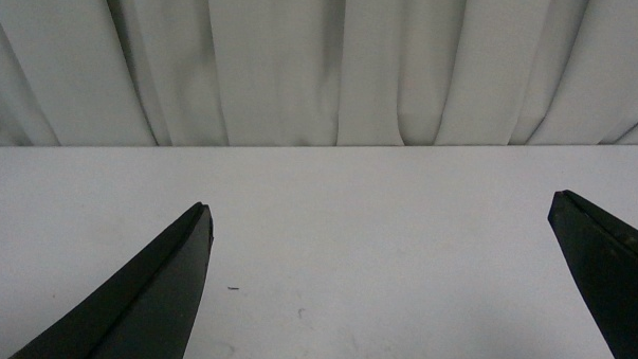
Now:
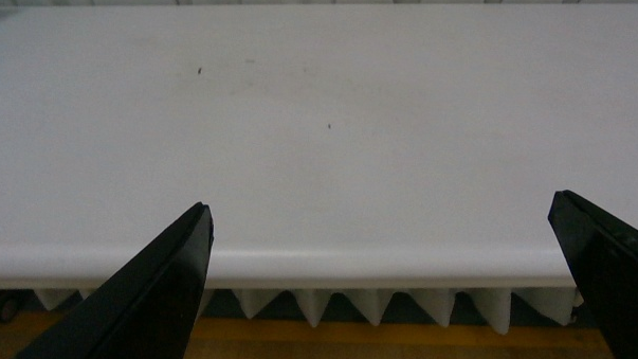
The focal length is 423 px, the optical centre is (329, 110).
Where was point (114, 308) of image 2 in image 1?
on the gripper
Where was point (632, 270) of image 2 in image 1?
on the gripper
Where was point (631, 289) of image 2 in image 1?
on the gripper
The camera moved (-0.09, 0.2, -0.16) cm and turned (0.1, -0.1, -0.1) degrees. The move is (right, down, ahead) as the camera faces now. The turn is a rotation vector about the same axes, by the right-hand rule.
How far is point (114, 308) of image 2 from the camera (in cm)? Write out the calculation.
Match in image 1: it moves with the camera, so can't triangulate
Depth by eye ≈ 6.7 cm
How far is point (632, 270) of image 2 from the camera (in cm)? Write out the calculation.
Match in image 1: it moves with the camera, so can't triangulate
Depth by eye ≈ 7.5 cm
